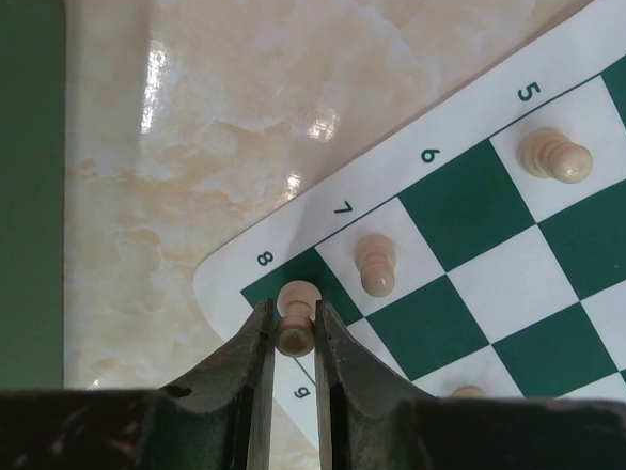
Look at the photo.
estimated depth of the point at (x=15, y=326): 15.5 cm
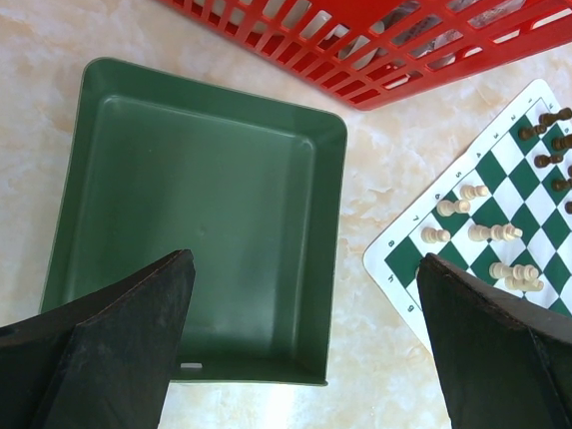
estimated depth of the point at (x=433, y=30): 21.5 cm
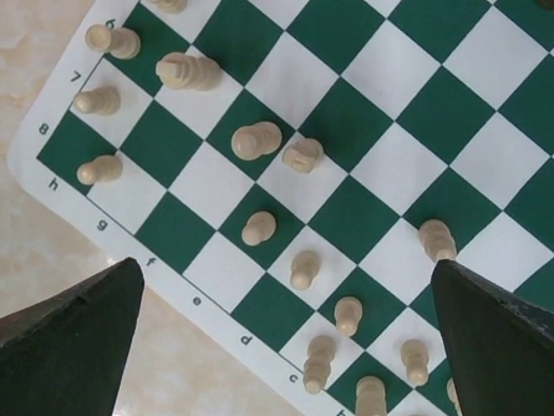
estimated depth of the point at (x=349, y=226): 27.1 cm
